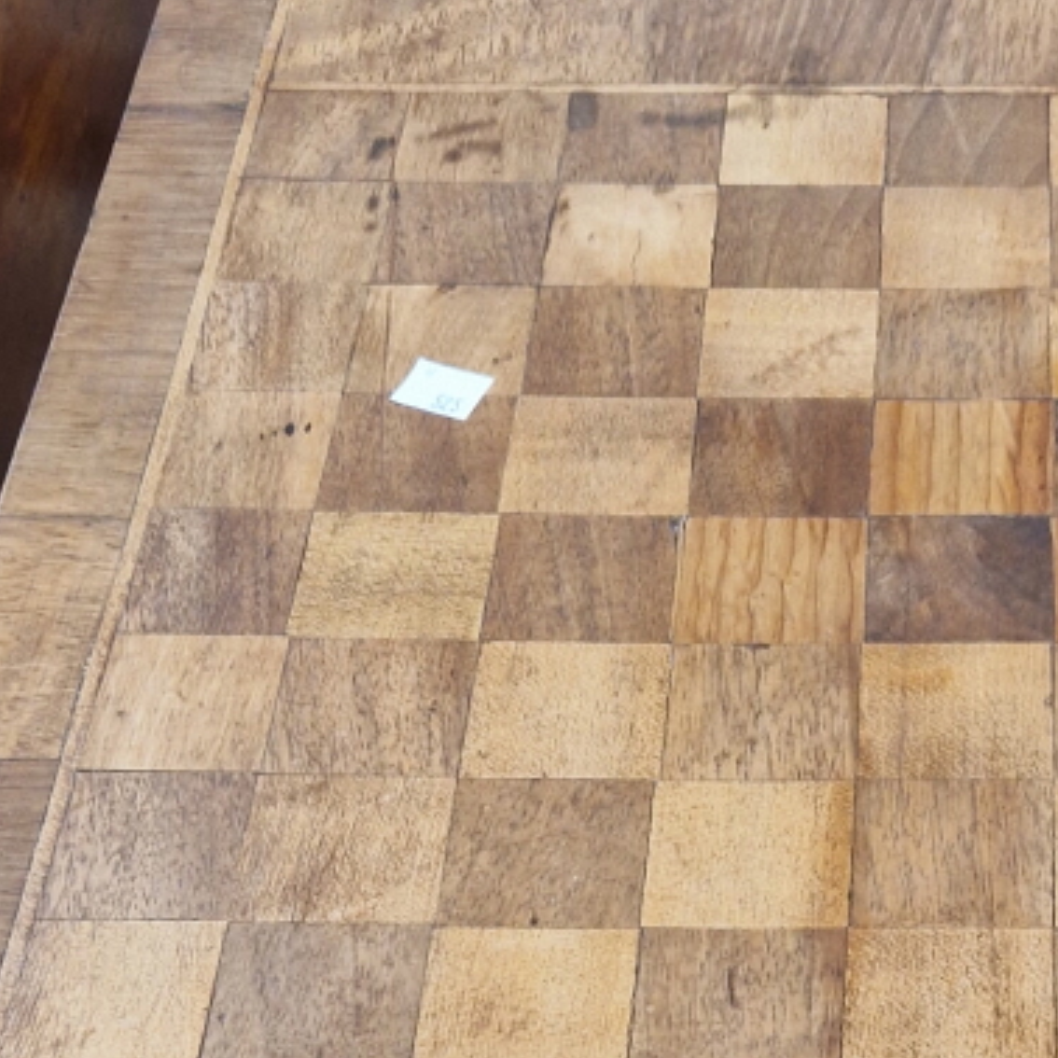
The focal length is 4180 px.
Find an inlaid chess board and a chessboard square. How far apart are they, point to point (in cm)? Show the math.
Inlaid chess board: at (871, 617), depth ~ 97.1 cm
Chessboard square: at (314, 1000), depth ~ 90.1 cm
Offset across the image ~ 15.1 cm
Depth offset = 97.1 - 90.1 = 7.0 cm
Total distance = sqrt(offset across the image**2 + depth offset**2) = sqrt(15.1**2 + 7.0**2) = 16.6 cm
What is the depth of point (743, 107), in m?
1.110
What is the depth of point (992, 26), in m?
1.134
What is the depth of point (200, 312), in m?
1.050
